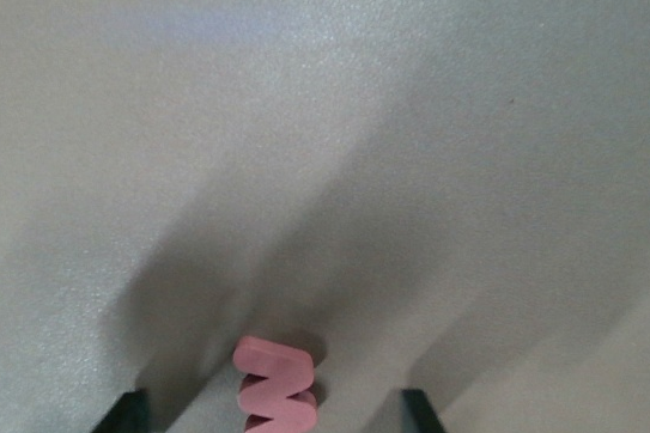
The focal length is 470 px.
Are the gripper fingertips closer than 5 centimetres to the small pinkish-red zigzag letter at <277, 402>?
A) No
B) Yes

B)

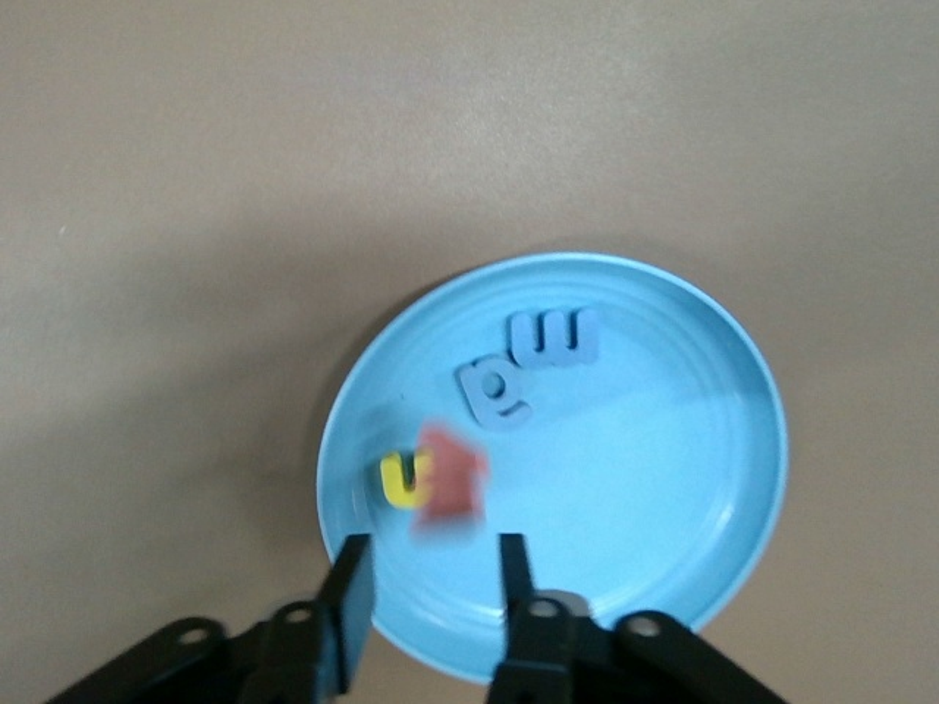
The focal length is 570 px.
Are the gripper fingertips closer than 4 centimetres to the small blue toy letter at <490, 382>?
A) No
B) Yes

A)

